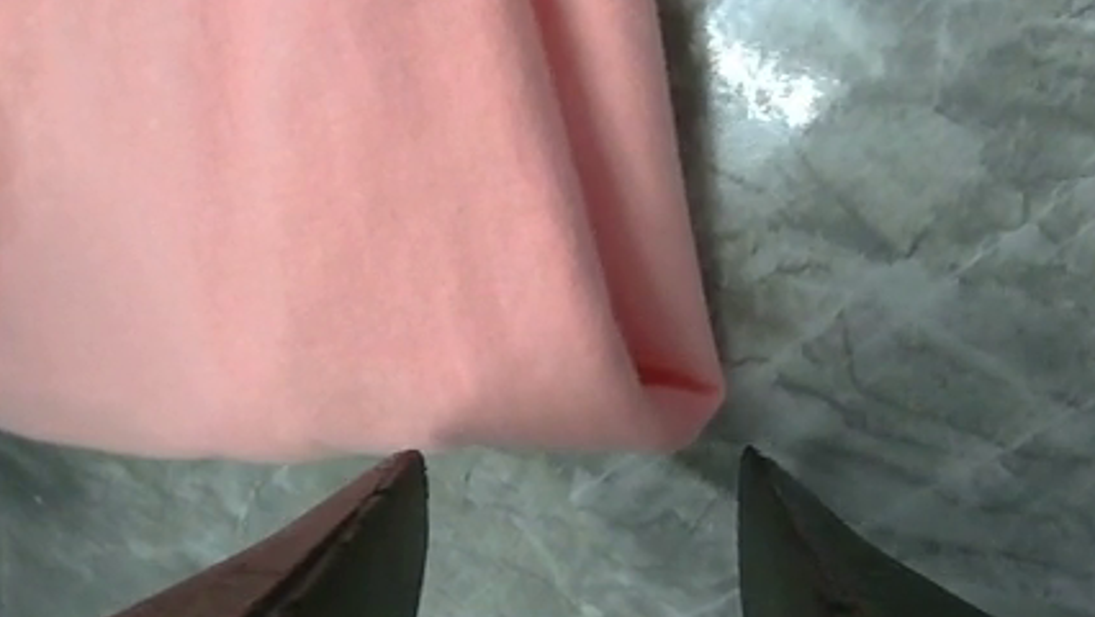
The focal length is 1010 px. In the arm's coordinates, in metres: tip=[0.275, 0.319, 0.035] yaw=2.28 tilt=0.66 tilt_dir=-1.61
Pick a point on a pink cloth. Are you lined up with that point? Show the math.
Pink cloth: pixel (219, 93)
Where the gripper would land if lowered vertically: (583, 473)
Gap right in the image ≈ -0.059 m
Gap up in the image ≈ 0.051 m
Image right, in the arm's axes = (cos(yaw), sin(yaw)) = (cos(2.28), sin(2.28)) = (-0.651, 0.759)
Image up, in the arm's axes = (-sin(yaw), cos(yaw)) = (-0.759, -0.651)
Move = gap right × image right + gap up × image up = -0.059 × (-0.651, 0.759) + 0.051 × (-0.759, -0.651) = (0.000, -0.078) m
Target = tip + move = (0.275, 0.319) + (0.000, -0.078) = (0.275, 0.241) m
Distance to move = √(0.000² + (-0.078)²) = 0.078 m
Lined up (within 0.02 m)? 0.078 ≥ 0.02, so no
